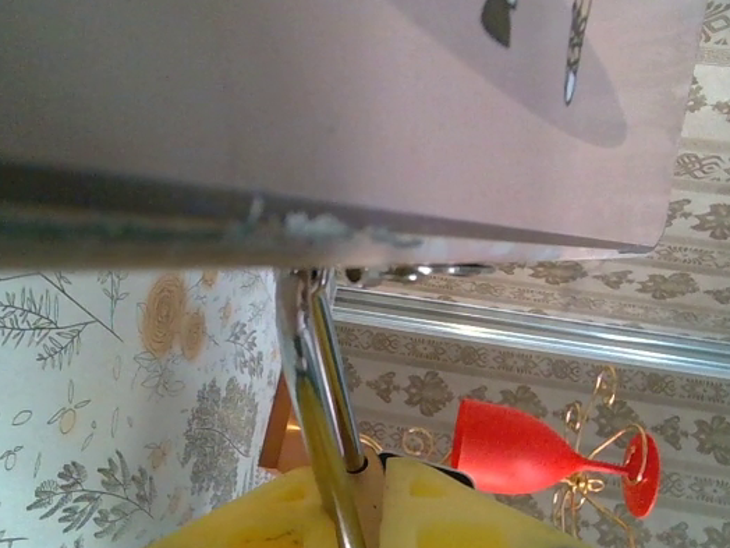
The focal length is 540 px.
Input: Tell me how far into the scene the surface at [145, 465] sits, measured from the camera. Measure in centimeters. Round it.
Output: 26 cm or so.
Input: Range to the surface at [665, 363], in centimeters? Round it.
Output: Estimated at 80 cm.
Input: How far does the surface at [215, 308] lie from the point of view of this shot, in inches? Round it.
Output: 13 in.
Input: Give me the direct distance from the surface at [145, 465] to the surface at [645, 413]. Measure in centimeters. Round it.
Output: About 72 cm.
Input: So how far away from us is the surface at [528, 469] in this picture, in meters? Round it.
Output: 0.47 m.
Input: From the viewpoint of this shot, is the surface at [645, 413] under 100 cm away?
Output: yes
